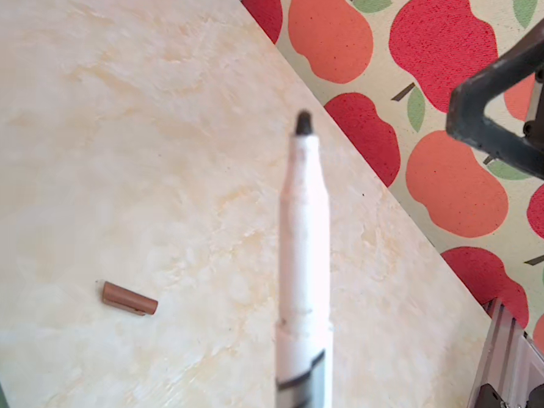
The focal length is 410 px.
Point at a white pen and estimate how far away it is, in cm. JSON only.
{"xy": [307, 294], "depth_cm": 6.6}
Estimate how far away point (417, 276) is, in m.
0.60
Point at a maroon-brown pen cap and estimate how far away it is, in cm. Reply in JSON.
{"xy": [124, 298], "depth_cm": 31.2}
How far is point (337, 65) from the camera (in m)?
0.74
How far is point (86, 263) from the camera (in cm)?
31.7
